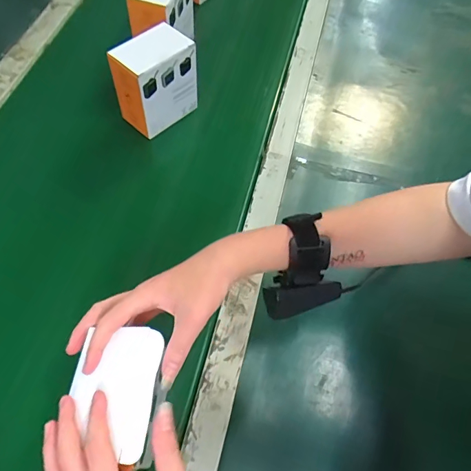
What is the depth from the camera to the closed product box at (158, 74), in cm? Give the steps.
Edge pixels: (152, 27), (152, 139)
True size across the line of sight ~ 15.7 cm
Size in pixels = 139 - 27 = 112 px
Focal length ~ 400 px
Depth = focal length * true size / size in pixels = 400 * 15.7 / 112 = 56.1 cm
